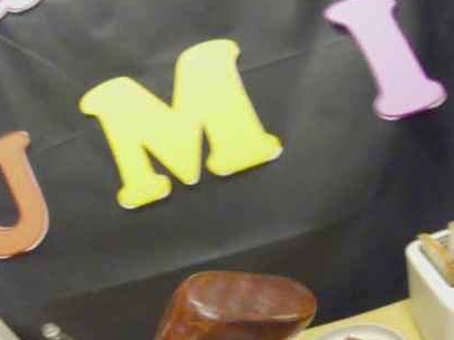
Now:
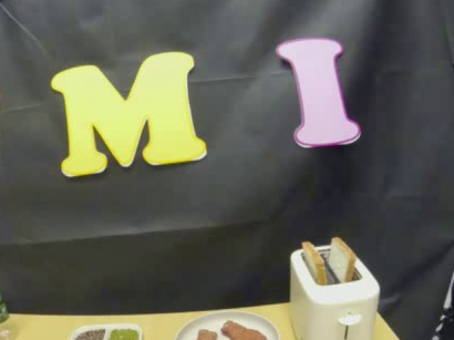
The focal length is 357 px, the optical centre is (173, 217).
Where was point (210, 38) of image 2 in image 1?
[246, 16]
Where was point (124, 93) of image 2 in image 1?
[167, 100]
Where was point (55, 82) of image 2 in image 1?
[85, 105]
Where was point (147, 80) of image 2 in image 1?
[190, 79]
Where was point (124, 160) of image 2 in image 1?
[188, 176]
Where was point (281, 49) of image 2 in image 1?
[330, 13]
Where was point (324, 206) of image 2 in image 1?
[422, 181]
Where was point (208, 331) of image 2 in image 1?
out of view
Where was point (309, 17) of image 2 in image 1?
out of view
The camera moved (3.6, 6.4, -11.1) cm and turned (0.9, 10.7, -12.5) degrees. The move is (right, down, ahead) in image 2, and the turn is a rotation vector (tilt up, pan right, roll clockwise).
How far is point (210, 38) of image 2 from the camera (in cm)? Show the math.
Match in image 1: (246, 16)
Lens distortion: too large to triangulate
Estimated depth ≈ 74.1 cm
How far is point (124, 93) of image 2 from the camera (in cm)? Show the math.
Match in image 1: (167, 100)
Lens distortion: too large to triangulate
Estimated depth ≈ 77.9 cm
